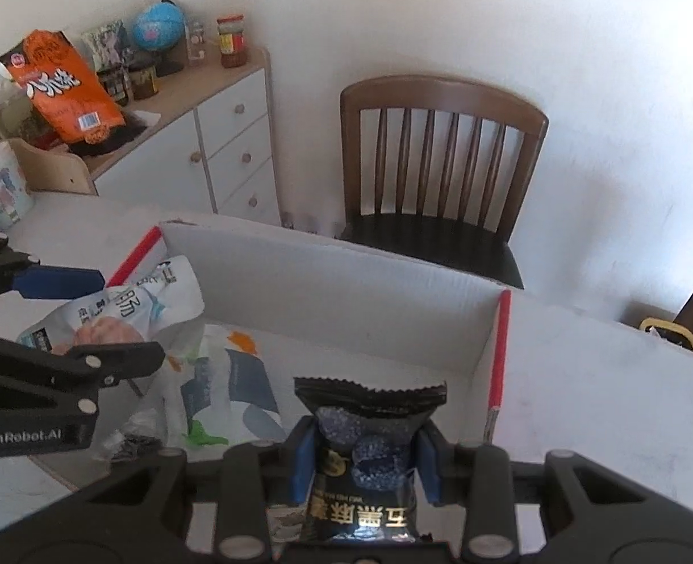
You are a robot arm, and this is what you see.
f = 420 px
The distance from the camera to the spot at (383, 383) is 33.7 centimeters.
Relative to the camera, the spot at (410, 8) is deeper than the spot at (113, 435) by 51.7 centimeters.
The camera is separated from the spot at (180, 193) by 80.4 centimeters.
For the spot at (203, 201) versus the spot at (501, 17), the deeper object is the spot at (203, 201).
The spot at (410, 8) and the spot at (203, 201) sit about 62.1 centimeters from each other.
